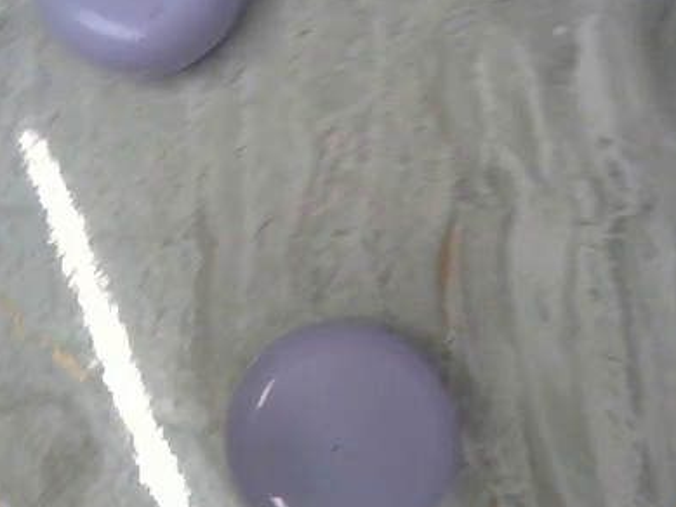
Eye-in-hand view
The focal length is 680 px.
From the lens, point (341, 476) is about 140mm away.
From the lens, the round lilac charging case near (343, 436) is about 141mm away.
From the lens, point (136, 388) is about 161mm away.
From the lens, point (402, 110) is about 158mm away.
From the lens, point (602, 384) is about 152mm away.
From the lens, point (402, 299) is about 156mm away.
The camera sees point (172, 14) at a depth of 146mm.
